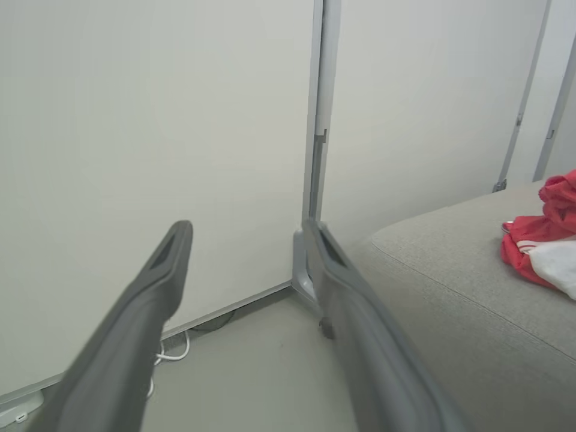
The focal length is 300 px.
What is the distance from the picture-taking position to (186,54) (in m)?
0.49

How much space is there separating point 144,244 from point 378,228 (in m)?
0.77

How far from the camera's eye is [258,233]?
735 millimetres

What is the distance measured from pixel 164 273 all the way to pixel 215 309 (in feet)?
2.33

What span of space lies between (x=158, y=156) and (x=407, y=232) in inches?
19.19

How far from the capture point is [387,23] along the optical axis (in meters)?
0.74

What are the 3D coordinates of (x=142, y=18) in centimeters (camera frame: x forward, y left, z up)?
(43.2, 23.3, 32.0)

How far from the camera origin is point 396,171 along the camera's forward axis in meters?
0.99

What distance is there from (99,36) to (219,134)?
256 mm

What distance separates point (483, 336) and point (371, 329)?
1.399 feet

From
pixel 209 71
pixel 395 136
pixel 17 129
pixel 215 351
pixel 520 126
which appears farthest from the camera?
pixel 520 126

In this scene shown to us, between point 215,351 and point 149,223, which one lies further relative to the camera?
point 215,351

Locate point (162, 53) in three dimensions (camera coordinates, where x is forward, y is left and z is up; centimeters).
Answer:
(46.8, 21.3, 27.8)

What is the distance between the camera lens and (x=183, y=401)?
1.973ft

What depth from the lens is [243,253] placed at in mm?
728

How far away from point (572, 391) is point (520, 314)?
90mm

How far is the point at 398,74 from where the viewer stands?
2.711 feet

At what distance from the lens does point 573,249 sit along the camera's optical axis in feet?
1.26

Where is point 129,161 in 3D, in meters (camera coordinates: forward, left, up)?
(0.495, 0.283, 0.098)

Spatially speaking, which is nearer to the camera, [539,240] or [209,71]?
[539,240]

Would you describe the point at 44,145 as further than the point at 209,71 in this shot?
No

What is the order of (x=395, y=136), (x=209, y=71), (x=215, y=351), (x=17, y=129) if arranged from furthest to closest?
(x=395, y=136) → (x=215, y=351) → (x=209, y=71) → (x=17, y=129)

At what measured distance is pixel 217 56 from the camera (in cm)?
52.6
